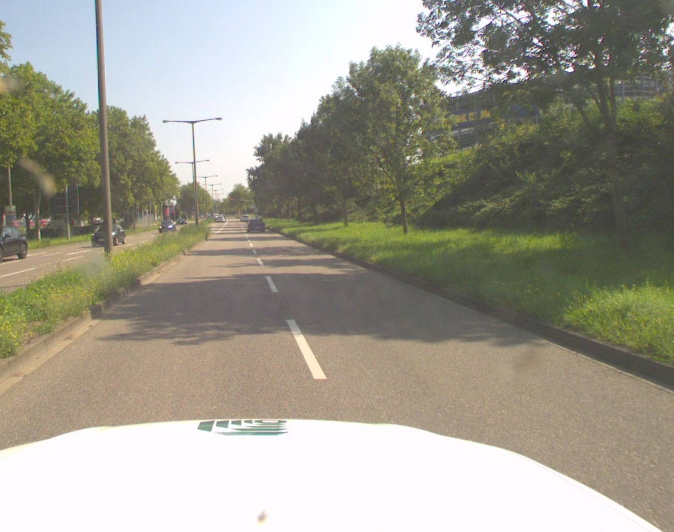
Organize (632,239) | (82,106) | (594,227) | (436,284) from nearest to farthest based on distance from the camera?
1. (436,284)
2. (632,239)
3. (594,227)
4. (82,106)

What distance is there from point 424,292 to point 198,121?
39.6m

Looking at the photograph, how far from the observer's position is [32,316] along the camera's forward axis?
6.79m

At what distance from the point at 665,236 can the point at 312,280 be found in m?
8.51

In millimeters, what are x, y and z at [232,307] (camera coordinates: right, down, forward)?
(-1812, 692, 9065)

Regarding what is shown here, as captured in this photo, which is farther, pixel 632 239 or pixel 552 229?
pixel 552 229

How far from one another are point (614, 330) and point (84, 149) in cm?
3696

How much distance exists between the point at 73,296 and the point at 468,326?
5.63 metres

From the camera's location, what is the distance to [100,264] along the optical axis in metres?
12.2

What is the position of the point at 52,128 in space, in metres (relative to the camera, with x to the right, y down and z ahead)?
(-19.71, -9.26, 34.10)

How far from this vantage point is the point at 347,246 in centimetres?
2114

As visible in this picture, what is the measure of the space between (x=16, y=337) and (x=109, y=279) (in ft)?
14.7

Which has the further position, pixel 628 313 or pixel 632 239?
pixel 632 239

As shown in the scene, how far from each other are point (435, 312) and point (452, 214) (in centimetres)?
1969

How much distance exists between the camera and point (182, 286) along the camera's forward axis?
473 inches

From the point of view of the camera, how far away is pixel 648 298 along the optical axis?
7085 millimetres

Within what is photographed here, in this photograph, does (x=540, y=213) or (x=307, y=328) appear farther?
(x=540, y=213)

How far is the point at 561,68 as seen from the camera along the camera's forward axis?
41.0ft

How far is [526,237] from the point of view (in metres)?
19.0

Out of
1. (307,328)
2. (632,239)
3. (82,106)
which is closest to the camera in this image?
(307,328)

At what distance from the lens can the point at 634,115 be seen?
21010mm

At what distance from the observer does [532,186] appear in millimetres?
22942

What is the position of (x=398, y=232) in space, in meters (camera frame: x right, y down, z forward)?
(2.91, -1.80, 29.85)
